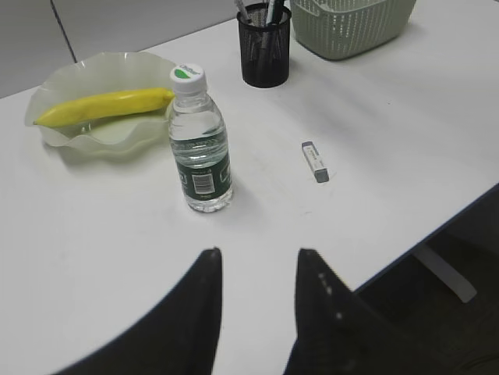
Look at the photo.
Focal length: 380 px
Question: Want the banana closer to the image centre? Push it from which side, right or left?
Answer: left

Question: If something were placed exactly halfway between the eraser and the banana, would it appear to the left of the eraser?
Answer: yes

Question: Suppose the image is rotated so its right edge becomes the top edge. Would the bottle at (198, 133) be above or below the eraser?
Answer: below

